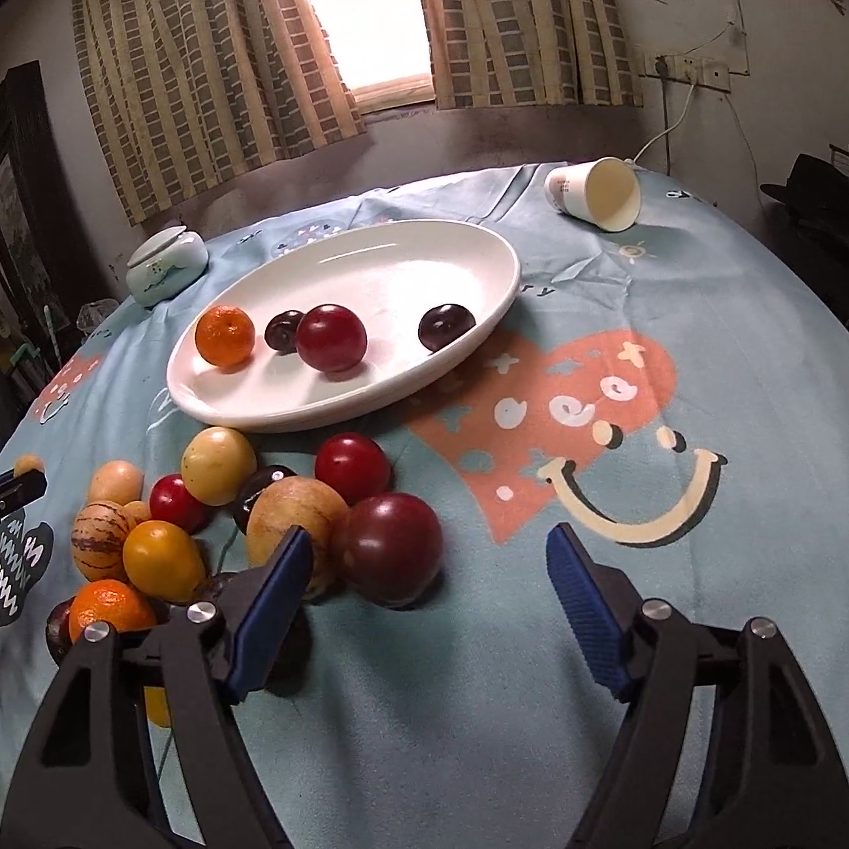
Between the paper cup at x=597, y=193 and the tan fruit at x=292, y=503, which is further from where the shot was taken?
the paper cup
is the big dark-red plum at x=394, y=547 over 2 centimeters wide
yes
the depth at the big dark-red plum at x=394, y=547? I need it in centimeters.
12.0 centimeters
